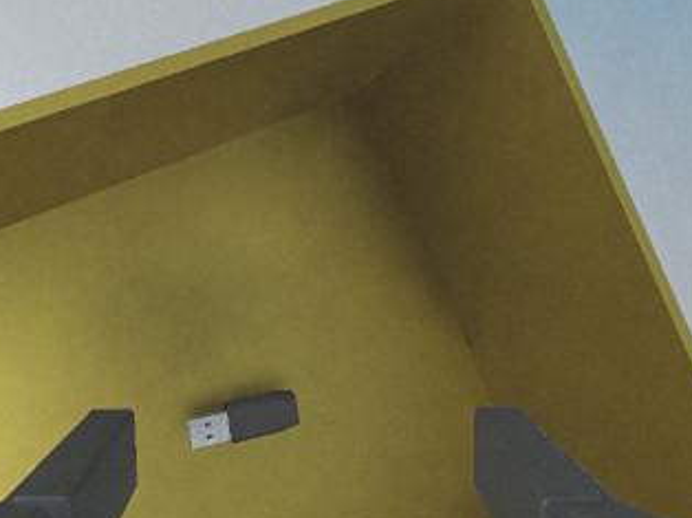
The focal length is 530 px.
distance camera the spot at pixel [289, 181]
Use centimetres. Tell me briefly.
The spot at pixel [289, 181] lies at roughly 17.9 centimetres from the camera.

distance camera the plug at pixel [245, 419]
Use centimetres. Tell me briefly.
The plug at pixel [245, 419] lies at roughly 16.1 centimetres from the camera.

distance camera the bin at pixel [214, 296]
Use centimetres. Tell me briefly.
The bin at pixel [214, 296] lies at roughly 16.8 centimetres from the camera.

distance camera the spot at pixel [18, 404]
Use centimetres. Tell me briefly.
The spot at pixel [18, 404] lies at roughly 14.5 centimetres from the camera.

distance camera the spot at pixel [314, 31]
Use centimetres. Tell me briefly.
The spot at pixel [314, 31] lies at roughly 9.7 centimetres from the camera.

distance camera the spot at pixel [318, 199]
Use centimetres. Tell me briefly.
The spot at pixel [318, 199] lies at roughly 18.3 centimetres from the camera.

